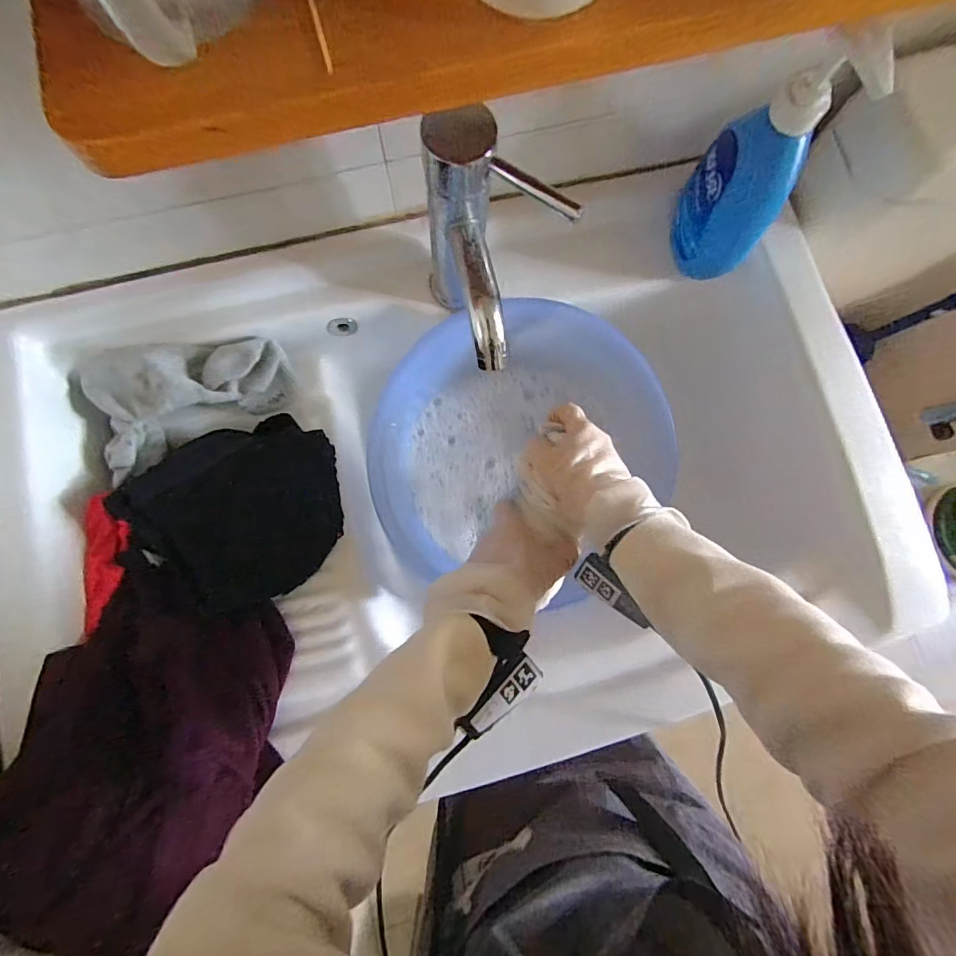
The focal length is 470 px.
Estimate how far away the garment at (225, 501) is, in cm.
47.2
